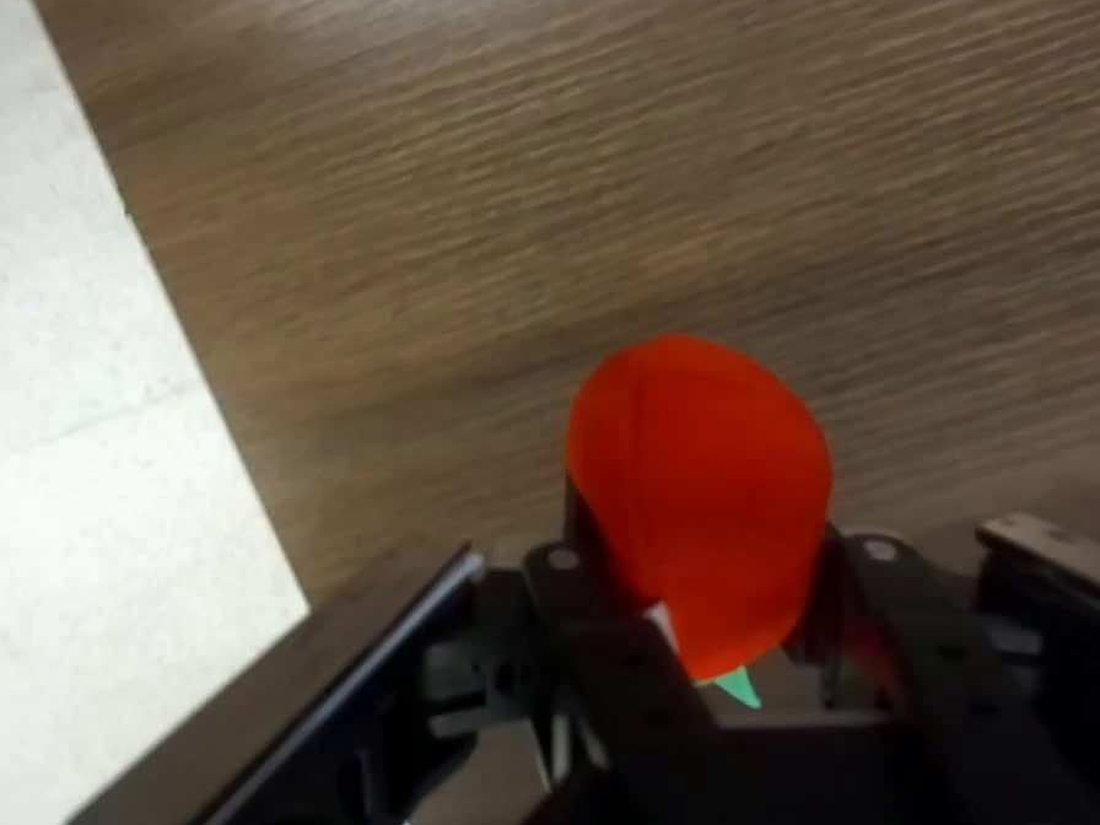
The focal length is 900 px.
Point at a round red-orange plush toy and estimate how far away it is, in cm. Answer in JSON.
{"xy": [700, 473], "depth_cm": 13.6}
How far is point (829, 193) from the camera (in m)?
0.189
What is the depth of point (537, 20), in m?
0.187
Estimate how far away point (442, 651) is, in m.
0.119
